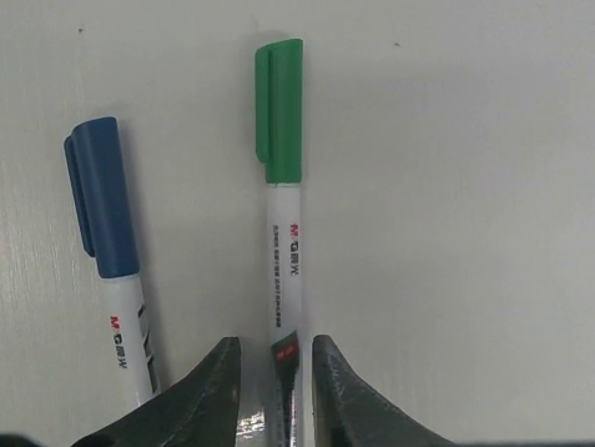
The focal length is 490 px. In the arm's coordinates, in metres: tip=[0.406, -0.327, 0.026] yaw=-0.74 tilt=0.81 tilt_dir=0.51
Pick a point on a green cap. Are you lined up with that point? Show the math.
Green cap: pixel (278, 60)
Spot straight below the gripper: (274, 344)
Offset right in the image ≈ -0.001 m
Offset up in the image ≈ 0.083 m
Image right, in the arm's axes = (cos(yaw), sin(yaw)) = (cos(-0.74), sin(-0.74)) = (0.738, -0.674)
Image up, in the arm's axes = (-sin(yaw), cos(yaw)) = (0.674, 0.738)
Move = offset right · image right + offset up · image up = -0.001 · (0.738, -0.674) + 0.083 · (0.674, 0.738) = (0.055, 0.062) m
New position = tip + move = (0.406, -0.327) + (0.055, 0.062) = (0.461, -0.265) m
Length of the move = √(0.055² + 0.062²) = 0.083 m
Lined up (within 0.02 m)? 0.083 ≥ 0.02, so no
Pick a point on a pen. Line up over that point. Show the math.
Pen: pixel (92, 152)
Spot straight below the gripper: (274, 344)
Offset right in the image ≈ -0.050 m
Offset up in the image ≈ 0.055 m
Image right, in the arm's axes = (cos(yaw), sin(yaw)) = (cos(-0.74), sin(-0.74)) = (0.738, -0.674)
Image up, in the arm's axes = (-sin(yaw), cos(yaw)) = (0.674, 0.738)
Move = offset right · image right + offset up · image up = -0.050 · (0.738, -0.674) + 0.055 · (0.674, 0.738) = (0.000, 0.074) m
New position = tip + move = (0.406, -0.327) + (0.000, 0.074) = (0.406, -0.253) m
Length of the move = √(0.000² + 0.074²) = 0.074 m
Already lined up (within 0.02 m)? 0.074 ≥ 0.02, so no
